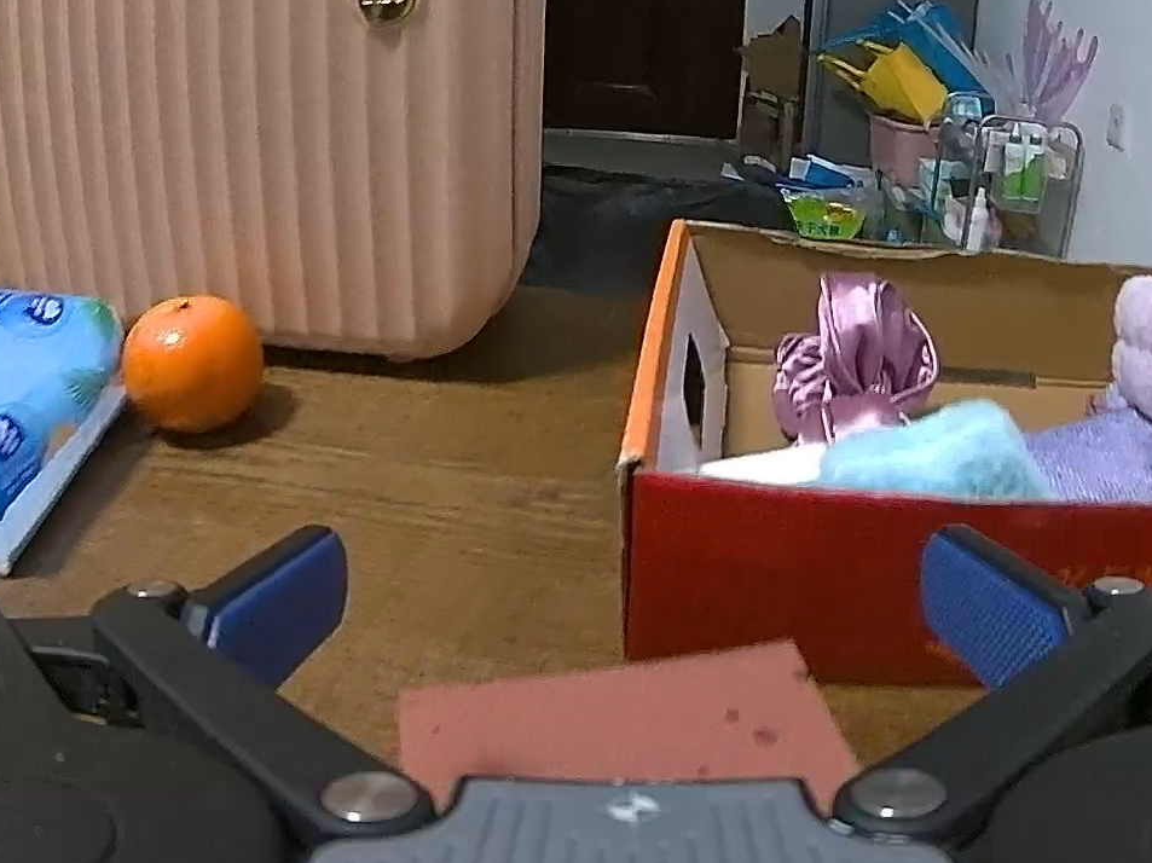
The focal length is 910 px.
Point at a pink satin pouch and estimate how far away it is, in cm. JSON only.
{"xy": [854, 363], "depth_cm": 34.7}
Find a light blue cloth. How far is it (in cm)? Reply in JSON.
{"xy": [932, 455], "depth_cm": 22.3}
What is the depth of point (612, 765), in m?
0.178
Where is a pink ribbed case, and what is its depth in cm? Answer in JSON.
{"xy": [255, 98], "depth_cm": 37.1}
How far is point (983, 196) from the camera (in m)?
1.900
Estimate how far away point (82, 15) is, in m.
0.358
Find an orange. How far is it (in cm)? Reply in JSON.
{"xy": [194, 363], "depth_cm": 34.2}
